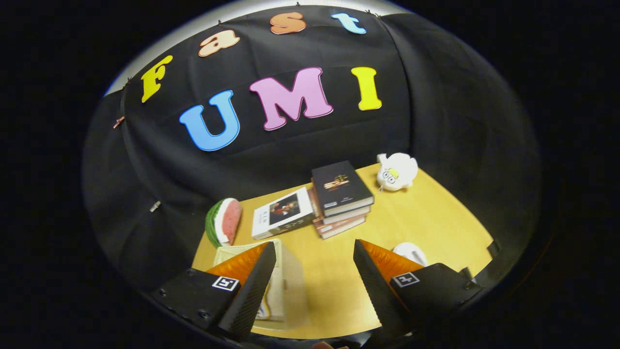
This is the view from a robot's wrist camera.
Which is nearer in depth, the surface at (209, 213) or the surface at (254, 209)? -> The surface at (209, 213)
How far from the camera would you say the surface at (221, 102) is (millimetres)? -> 579 mm
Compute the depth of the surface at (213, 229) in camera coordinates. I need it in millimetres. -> 521 mm
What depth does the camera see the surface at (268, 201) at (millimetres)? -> 789 mm
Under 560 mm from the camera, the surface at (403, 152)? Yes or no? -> No
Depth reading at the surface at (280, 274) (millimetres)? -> 265 mm
